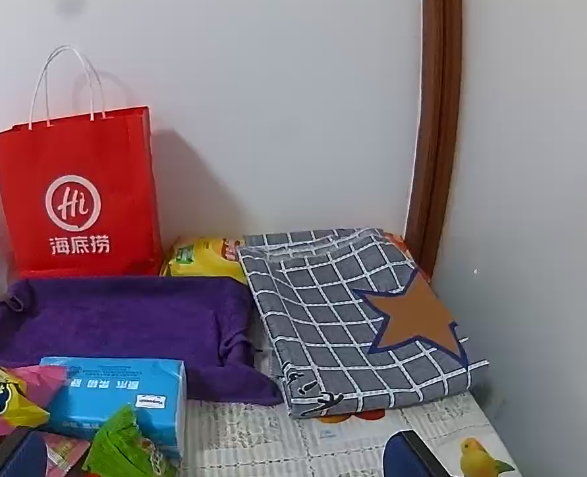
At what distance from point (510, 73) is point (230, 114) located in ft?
1.450

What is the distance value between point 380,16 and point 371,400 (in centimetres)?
59.7

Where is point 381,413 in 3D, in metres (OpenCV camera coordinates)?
(0.101, 0.181, 0.402)

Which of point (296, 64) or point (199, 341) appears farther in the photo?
point (296, 64)

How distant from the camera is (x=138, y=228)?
535 mm

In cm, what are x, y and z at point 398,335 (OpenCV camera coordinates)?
(13.7, 11.7, 49.8)

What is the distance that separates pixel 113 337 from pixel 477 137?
0.624m

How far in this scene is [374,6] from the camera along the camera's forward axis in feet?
2.003

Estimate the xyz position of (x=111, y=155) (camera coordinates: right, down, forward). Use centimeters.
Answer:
(-23.1, -11.7, 48.8)

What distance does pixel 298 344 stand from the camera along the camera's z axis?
435 millimetres

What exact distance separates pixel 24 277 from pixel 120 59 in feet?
1.232

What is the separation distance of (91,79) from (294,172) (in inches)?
14.46

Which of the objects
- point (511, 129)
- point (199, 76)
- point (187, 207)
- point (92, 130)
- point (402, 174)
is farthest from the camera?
point (402, 174)

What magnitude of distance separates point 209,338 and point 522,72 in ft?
1.876

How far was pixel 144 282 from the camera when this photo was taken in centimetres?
55.5

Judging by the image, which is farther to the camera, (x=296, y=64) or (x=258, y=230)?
(x=258, y=230)

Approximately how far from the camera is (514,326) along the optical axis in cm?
52.7

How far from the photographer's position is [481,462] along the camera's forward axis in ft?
1.122

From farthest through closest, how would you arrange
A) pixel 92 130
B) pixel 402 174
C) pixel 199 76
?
pixel 402 174, pixel 199 76, pixel 92 130

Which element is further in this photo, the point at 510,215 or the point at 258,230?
the point at 258,230

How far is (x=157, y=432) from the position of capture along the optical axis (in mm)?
295

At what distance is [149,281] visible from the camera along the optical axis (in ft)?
1.825

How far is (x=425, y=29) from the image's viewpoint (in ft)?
2.070
